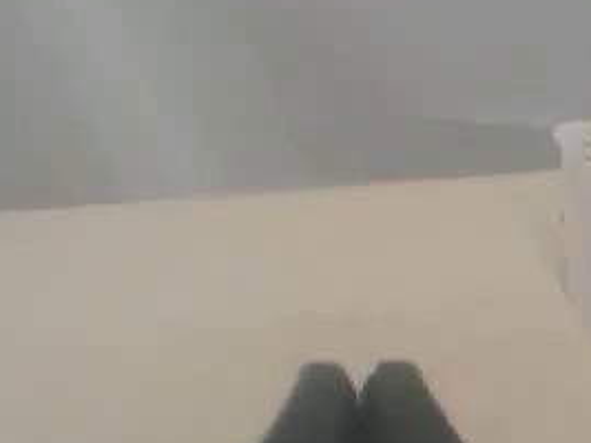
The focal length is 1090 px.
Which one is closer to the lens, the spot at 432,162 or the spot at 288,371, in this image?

The spot at 288,371.

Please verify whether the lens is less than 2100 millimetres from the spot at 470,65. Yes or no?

Yes.

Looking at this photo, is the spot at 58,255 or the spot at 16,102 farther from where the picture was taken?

The spot at 16,102.

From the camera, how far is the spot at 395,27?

812 millimetres.

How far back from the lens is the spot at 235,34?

807 millimetres.

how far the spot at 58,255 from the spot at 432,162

353 millimetres.

